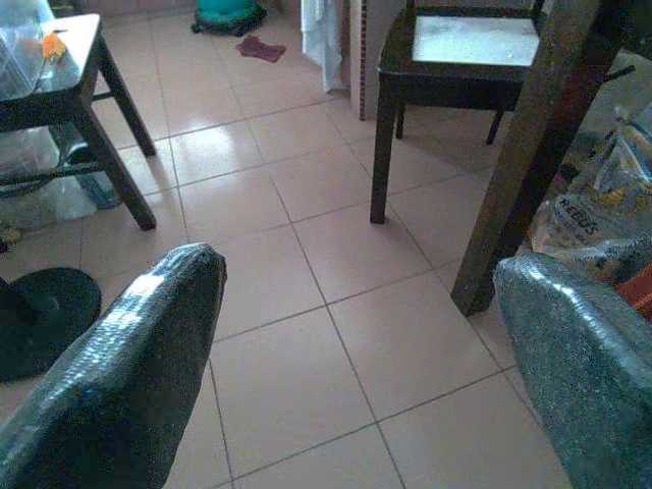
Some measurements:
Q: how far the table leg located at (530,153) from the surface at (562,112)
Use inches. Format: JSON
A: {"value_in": 2.8}
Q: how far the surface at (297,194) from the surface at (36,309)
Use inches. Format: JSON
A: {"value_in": 27.1}
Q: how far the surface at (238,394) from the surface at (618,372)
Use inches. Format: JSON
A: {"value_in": 33.4}
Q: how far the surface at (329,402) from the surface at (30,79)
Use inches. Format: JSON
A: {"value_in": 33.6}
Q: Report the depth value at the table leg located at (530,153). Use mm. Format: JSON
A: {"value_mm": 582}
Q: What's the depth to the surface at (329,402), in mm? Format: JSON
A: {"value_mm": 810}
